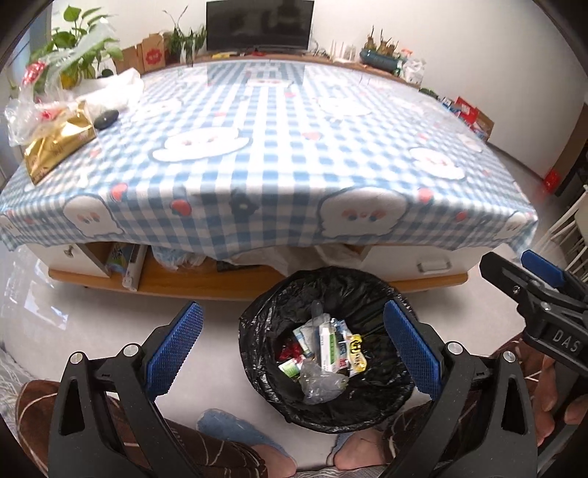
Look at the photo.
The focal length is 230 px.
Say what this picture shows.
It shows a gripper's view of a lined trash bin on the floor in front of a table with a checked tablecloth.
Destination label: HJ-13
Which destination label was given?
HJ-13
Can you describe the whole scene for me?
A low table covered with a blue and white checked cloth stands in a room, with a dark screen behind it and plants around the far side. In front of it, a bin lined with a black bag holds some wrappers and clear plastic. Gripper jaws with blue pads reach in from the edges, and someone's bare feet are visible near the bin.
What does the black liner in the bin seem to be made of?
It seems to be made of thin plastic.
In this picture, how far from the camera is the point at (329,347)? (Unit: metres)
0.404 metres.
